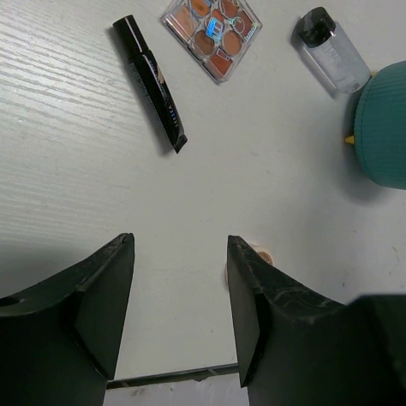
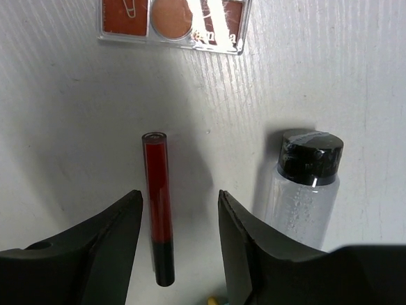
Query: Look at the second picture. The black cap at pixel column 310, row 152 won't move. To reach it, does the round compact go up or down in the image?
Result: Down
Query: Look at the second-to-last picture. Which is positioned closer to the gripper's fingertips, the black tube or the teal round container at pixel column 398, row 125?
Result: The black tube
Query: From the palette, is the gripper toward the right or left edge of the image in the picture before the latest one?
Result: Left
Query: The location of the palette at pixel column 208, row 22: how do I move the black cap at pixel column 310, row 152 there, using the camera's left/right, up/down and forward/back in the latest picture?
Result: 0.049 metres left, 0.058 metres up, 0.007 metres back
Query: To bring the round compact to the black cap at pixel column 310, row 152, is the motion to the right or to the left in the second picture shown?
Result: Right
